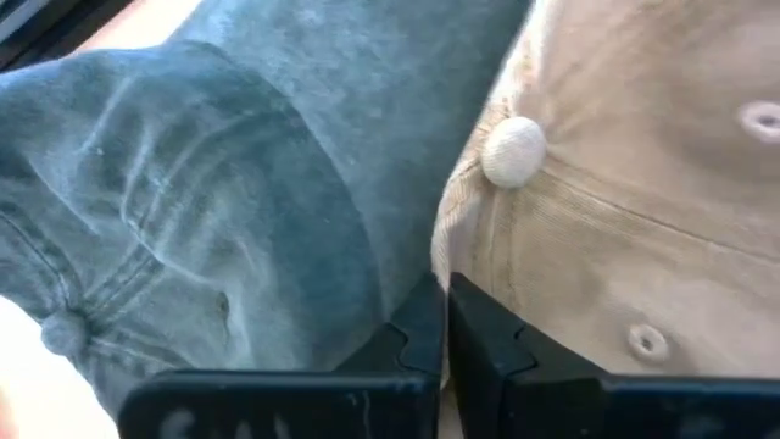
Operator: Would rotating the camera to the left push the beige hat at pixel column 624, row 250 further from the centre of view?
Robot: yes
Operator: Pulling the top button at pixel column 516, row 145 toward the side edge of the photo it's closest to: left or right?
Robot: right
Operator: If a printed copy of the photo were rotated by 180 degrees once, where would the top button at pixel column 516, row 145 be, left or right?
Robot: left
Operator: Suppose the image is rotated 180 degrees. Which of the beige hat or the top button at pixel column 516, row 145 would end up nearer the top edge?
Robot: the beige hat
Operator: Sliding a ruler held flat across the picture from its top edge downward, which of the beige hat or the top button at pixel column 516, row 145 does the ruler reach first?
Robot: the top button
